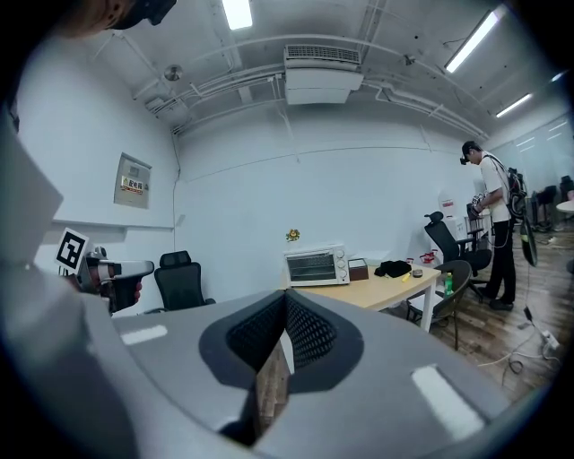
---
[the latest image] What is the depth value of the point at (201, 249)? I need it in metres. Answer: The camera is separated from the point at (201, 249) by 1.63 m.
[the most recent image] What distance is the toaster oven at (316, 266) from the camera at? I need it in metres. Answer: Relative to the camera, the toaster oven at (316, 266) sits at a depth of 0.86 m.
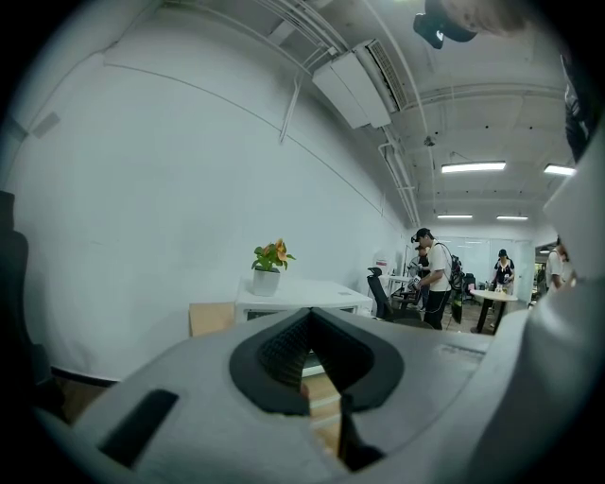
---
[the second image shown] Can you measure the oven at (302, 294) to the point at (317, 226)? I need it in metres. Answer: The distance from the oven at (302, 294) to the point at (317, 226) is 1.06 m.
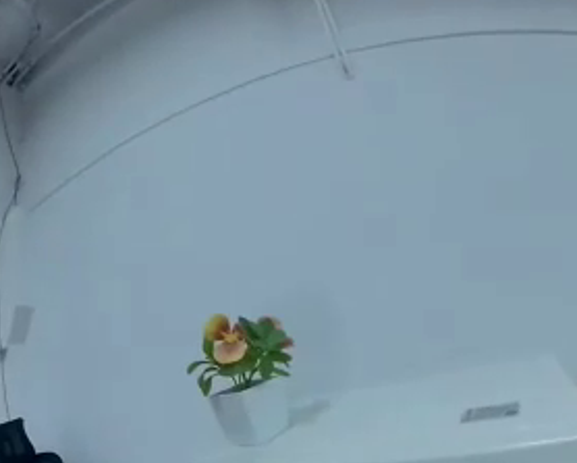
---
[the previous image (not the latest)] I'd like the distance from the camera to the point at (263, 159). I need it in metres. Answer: From where the picture was taken, the point at (263, 159) is about 0.98 m away.
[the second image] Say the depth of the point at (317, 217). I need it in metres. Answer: From where the picture was taken, the point at (317, 217) is about 1.41 m away.
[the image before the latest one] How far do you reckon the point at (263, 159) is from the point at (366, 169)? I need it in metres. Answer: The vector from the point at (263, 159) to the point at (366, 169) has a length of 1.95 m.
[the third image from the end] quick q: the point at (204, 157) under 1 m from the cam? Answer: nope
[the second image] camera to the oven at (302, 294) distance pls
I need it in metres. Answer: Measured from the camera, the oven at (302, 294) is 0.41 m away.
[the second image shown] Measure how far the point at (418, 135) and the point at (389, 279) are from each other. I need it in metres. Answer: distance from the point at (418, 135) to the point at (389, 279) is roughly 3.06 m
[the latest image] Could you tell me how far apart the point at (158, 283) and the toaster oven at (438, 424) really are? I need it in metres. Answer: The distance of the point at (158, 283) from the toaster oven at (438, 424) is about 1.16 m.
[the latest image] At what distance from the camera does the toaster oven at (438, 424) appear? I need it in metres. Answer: Seen from the camera, the toaster oven at (438, 424) lies at a depth of 0.20 m.
